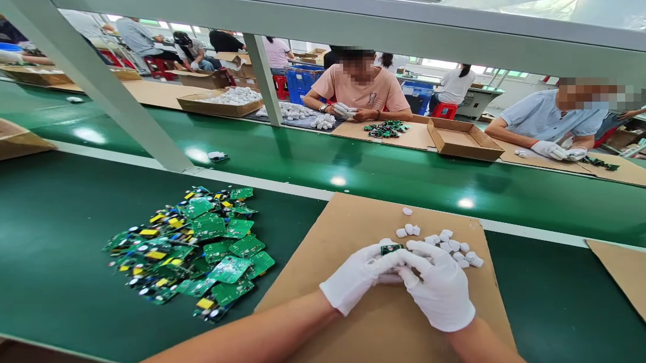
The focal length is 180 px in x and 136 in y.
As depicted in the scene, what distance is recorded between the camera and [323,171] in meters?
1.040

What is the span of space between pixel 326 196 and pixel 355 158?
44.8 cm

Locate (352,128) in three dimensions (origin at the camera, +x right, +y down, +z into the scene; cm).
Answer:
(14.0, -33.7, 86.1)

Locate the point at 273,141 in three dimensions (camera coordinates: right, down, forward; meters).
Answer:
(-0.241, -0.275, 1.053)

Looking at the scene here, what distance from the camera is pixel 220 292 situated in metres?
0.337

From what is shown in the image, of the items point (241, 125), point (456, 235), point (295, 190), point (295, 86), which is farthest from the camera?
point (295, 86)

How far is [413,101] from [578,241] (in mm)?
2809

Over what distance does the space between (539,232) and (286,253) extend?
1.923 feet

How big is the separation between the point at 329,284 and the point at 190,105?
1.158m

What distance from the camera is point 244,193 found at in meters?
0.521

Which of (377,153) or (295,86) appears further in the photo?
(295,86)

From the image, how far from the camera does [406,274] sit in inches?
9.98

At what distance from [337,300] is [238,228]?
0.843ft

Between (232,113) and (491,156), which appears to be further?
(232,113)

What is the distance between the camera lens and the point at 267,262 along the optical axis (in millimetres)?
367

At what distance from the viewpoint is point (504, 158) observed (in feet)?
2.050

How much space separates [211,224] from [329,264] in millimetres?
233

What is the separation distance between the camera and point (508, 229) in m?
0.348

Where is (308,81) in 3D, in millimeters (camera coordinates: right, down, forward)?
(-212, -2021, 2883)

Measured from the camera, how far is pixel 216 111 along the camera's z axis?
3.264 feet

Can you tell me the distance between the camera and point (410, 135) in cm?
79.8

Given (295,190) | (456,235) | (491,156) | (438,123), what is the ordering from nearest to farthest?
(456,235) < (295,190) < (491,156) < (438,123)

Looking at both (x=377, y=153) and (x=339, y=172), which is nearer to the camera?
(x=377, y=153)
